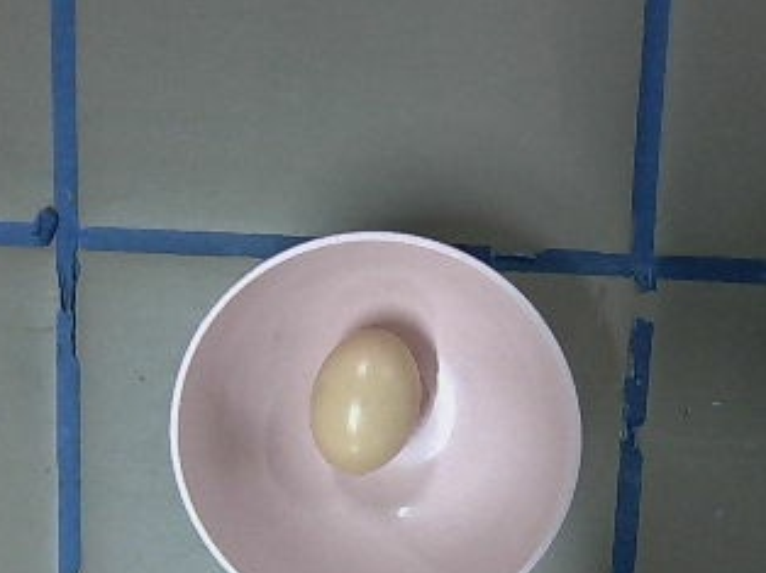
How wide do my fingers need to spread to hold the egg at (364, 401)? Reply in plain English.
Close to 5 centimetres.
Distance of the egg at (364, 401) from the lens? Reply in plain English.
I'd say 43 centimetres.
